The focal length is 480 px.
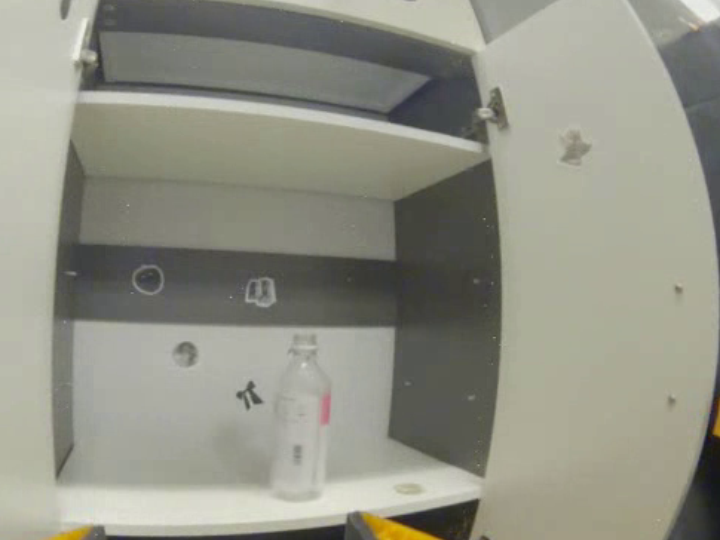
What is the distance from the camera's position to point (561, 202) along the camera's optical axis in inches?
13.05

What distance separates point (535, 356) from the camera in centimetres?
34.3

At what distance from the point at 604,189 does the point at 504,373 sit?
7.02 inches

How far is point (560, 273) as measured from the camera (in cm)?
33.0

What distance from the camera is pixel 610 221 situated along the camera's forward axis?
0.290 metres

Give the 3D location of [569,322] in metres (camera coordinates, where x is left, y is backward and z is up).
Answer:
(-0.154, -0.318, -0.039)

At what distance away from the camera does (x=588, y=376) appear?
11.55 inches

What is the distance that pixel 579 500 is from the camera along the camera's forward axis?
270 mm

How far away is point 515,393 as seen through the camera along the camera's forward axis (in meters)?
0.353

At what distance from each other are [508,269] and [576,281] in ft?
0.243

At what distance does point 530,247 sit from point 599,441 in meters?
0.170

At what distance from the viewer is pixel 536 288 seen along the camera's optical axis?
1.150 ft

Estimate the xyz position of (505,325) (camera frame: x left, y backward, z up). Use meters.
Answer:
(-0.122, -0.378, -0.049)

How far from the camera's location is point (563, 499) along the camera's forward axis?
28.3cm

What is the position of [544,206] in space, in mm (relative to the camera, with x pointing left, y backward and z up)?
(-146, -348, 54)
